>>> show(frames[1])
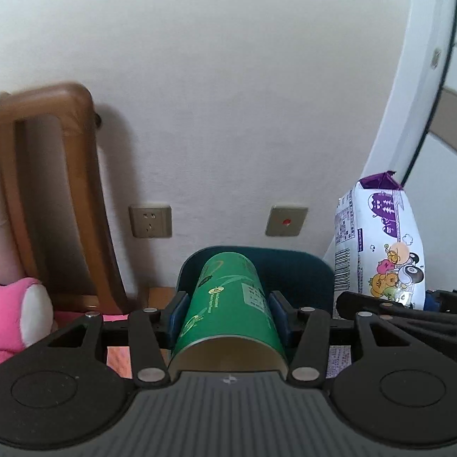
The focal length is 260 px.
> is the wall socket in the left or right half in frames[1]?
left
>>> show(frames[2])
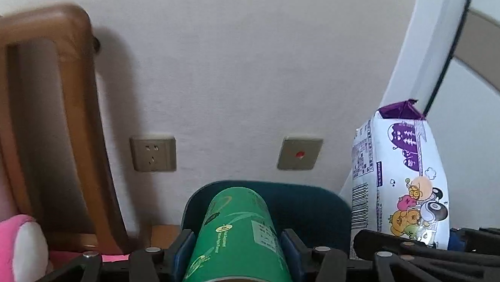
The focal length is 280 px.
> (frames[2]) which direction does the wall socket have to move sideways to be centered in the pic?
right
